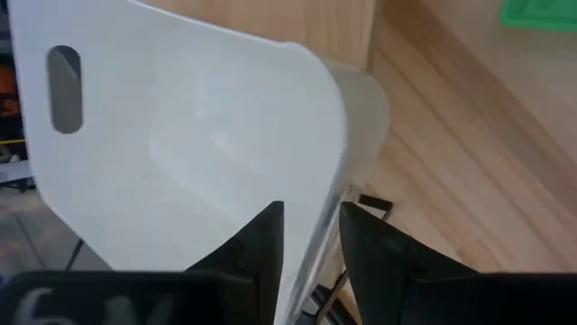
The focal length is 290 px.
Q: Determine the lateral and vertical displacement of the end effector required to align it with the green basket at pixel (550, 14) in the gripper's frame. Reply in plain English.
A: You point straight at the green basket at pixel (550, 14) after moving 17.1 cm right and 8.5 cm up.
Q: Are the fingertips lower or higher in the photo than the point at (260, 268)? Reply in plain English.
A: The fingertips are higher in the photo.
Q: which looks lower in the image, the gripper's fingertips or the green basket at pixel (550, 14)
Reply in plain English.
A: The gripper's fingertips are lower in the image.
